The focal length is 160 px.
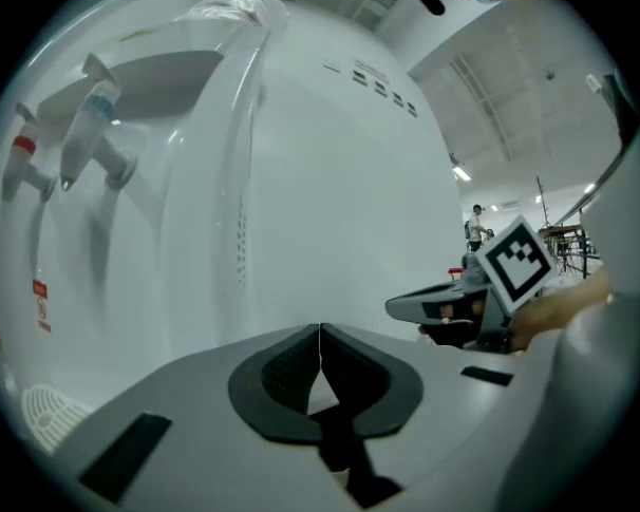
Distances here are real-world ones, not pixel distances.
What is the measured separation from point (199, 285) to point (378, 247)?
1.483ft

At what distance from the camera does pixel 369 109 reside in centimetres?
47.5

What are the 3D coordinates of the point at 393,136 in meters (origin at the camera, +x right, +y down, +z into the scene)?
(0.297, -0.482, 0.516)

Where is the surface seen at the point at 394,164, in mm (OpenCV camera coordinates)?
(272, -336, 500)

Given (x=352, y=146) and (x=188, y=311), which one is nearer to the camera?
(x=188, y=311)

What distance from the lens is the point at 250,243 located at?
31.3 cm

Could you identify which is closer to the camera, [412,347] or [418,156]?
[412,347]

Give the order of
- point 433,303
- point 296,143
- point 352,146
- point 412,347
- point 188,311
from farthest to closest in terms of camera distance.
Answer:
point 352,146 > point 296,143 > point 188,311 > point 433,303 > point 412,347

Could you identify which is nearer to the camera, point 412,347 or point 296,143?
point 412,347

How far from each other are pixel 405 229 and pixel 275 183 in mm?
431

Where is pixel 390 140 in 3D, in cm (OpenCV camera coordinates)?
(27.2, -44.6, 50.4)

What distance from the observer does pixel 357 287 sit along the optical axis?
1.346 ft

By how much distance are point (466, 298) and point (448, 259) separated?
67.4 centimetres

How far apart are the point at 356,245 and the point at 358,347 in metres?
0.354

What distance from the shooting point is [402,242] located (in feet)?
1.606

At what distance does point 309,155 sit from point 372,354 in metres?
0.435

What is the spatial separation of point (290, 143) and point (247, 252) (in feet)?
0.969

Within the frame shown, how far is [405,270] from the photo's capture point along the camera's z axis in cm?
48.9

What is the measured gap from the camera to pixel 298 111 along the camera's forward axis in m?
0.360

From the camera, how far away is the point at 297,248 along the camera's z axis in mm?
352

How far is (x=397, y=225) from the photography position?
1.586 feet

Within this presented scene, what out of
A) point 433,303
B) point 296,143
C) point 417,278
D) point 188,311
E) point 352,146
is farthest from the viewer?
point 417,278

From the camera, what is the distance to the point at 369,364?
67 mm
